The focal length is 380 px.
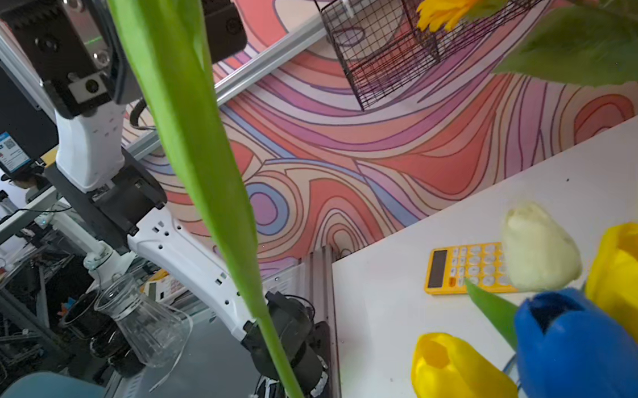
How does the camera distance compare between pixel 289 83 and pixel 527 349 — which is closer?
pixel 527 349

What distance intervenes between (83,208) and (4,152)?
47.8cm

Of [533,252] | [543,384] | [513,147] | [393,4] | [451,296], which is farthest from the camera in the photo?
[513,147]

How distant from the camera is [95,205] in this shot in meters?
0.456

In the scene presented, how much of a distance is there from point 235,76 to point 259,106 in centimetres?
6.7

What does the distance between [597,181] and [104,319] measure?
2.986 ft

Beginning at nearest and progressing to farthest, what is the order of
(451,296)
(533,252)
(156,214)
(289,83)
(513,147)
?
(533,252) < (156,214) < (451,296) < (289,83) < (513,147)

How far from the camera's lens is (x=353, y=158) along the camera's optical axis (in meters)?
0.746

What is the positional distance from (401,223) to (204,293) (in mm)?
465

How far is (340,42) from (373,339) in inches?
17.38

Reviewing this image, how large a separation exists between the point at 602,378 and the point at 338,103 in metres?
0.628

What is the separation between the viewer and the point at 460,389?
139 millimetres

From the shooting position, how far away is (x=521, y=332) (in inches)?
4.63

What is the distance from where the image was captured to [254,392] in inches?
23.63

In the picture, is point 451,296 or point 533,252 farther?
point 451,296

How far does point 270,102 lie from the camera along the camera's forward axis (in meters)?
0.693

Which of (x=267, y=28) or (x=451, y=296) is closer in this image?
(x=451, y=296)

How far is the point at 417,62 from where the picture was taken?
65.5 centimetres

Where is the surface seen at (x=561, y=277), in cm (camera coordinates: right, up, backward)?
(11.4, -3.5, -18.6)

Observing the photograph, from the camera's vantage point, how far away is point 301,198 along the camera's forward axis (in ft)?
2.564

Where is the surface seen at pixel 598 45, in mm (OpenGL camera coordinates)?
(173, 89, -250)

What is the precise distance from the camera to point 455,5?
0.762 feet

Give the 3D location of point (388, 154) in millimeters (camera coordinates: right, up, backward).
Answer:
(129, 79, -745)
